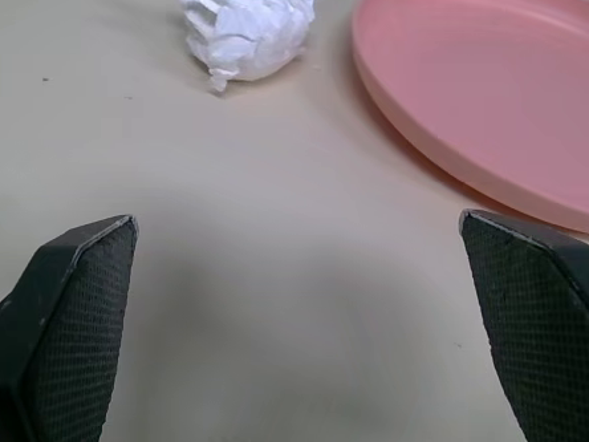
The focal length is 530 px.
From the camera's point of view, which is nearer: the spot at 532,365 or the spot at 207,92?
spot at 532,365

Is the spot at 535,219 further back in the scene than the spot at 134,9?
No

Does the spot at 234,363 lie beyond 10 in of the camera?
No

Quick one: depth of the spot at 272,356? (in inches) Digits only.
5.6

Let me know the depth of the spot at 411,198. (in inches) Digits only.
8.0

